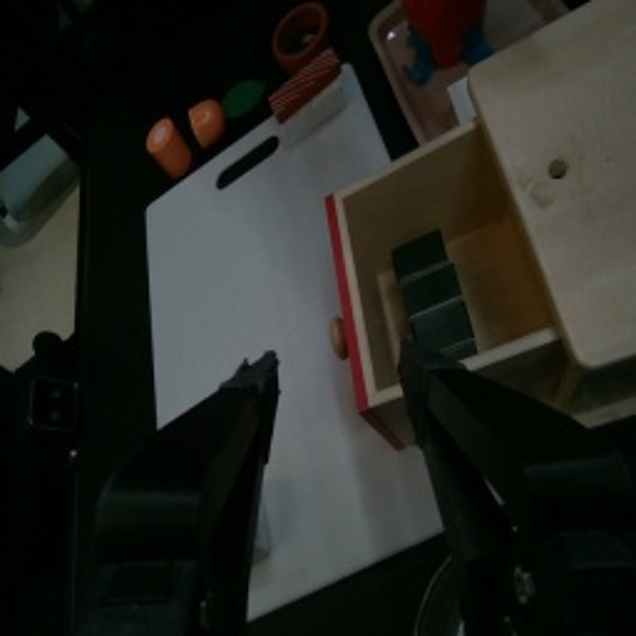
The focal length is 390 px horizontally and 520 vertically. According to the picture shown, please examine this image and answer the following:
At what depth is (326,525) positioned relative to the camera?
0.29m

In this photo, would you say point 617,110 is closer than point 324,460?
Yes

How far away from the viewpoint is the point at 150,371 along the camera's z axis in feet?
1.32

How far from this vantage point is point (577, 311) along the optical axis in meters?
0.17

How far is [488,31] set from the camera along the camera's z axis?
0.36m

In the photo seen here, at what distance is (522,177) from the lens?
0.633ft

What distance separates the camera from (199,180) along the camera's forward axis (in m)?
0.47

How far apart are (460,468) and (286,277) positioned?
28.2cm

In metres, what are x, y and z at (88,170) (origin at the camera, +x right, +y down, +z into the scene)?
(-0.348, -0.164, 0.580)

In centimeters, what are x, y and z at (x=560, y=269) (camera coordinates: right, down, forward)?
(10.7, -1.6, 17.3)

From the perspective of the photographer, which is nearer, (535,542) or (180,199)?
(535,542)

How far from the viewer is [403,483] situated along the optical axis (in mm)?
279

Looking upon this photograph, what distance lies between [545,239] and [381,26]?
0.30 meters

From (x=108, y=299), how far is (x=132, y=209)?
9.8 centimetres

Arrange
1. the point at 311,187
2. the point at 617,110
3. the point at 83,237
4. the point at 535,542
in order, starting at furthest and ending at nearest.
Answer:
1. the point at 83,237
2. the point at 311,187
3. the point at 617,110
4. the point at 535,542

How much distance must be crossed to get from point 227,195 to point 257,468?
14.49 inches

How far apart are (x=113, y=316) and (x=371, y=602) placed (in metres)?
0.36

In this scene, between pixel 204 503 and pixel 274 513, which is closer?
pixel 204 503

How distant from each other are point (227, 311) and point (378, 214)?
0.593 ft

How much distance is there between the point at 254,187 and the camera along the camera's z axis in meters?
0.43

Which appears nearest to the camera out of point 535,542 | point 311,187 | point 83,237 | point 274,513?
point 535,542

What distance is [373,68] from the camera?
426mm

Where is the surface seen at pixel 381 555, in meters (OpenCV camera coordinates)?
(0.042, 0.123, 0.267)
